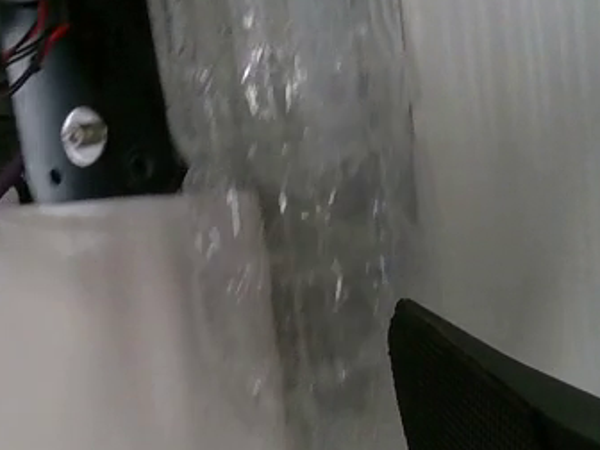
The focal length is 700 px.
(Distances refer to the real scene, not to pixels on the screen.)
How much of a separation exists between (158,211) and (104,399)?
0.08 meters

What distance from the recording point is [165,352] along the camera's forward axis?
0.23 m

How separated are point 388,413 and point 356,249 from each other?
49 millimetres

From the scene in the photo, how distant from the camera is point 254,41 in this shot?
0.20 meters

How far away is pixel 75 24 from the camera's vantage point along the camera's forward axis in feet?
0.72

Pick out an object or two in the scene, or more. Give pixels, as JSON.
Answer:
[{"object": "clear crinkled bottle", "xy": [290, 156]}]

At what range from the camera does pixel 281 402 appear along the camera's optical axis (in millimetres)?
220

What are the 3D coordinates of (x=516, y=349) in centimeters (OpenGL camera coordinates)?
(5.4, -3.2, -18.5)

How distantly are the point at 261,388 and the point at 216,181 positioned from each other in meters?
0.07

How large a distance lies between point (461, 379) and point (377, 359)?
0.09m

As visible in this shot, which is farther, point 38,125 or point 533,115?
point 38,125

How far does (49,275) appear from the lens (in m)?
0.25

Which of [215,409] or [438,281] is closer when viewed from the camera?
[438,281]

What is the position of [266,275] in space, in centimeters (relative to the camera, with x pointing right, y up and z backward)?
(-1.0, -1.6, -21.4)

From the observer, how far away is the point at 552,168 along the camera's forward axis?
17.2 cm

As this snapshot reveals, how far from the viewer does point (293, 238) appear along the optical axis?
209 mm

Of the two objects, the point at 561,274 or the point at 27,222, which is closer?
the point at 561,274

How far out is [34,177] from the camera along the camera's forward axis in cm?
24.4
